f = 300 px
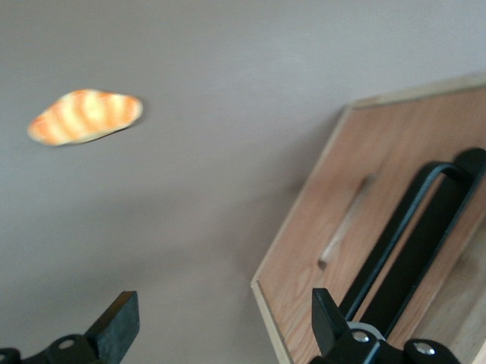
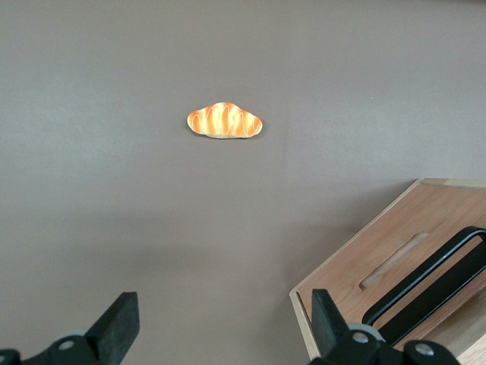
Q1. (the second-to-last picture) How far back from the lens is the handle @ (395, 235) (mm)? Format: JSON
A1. {"value_mm": 208}

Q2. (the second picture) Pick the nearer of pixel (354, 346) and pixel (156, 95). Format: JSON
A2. {"value": "pixel (354, 346)"}

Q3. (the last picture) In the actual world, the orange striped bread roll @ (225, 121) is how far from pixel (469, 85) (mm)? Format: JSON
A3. {"value_mm": 461}

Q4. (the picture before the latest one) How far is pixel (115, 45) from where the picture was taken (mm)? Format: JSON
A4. {"value_mm": 398}

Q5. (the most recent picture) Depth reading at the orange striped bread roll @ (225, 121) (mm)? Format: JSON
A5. {"value_mm": 541}

